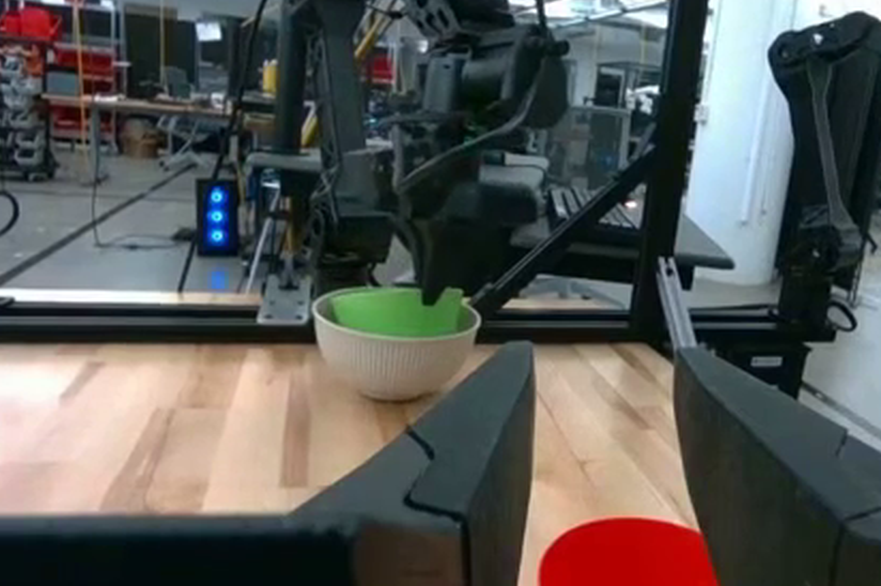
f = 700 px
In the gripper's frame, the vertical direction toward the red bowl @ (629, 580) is down.
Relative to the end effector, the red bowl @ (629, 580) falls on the right.
